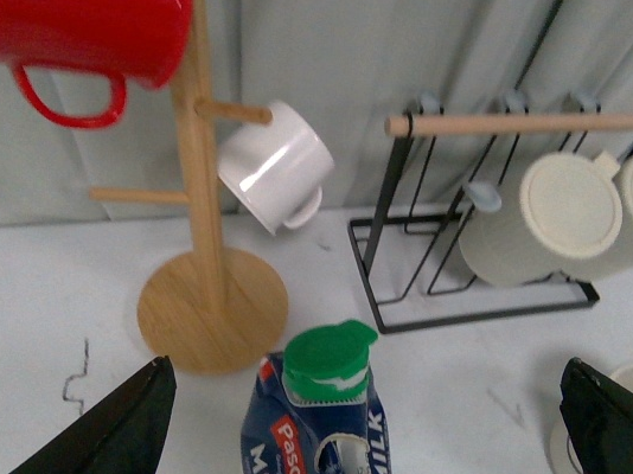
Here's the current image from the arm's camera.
depth to the point at (218, 8) (mm) = 303
the point at (503, 414) depth estimate (mm) = 380
distance the point at (529, 81) to the point at (390, 351) (mm) = 262
more distant of the point at (212, 171) / the point at (390, 351) = point at (390, 351)
the point at (339, 232) depth from viewpoint (mm) = 492
measured depth of the point at (529, 81) (mm) = 411
straight-line distance the point at (212, 171) to the point at (394, 298) (mm) = 224
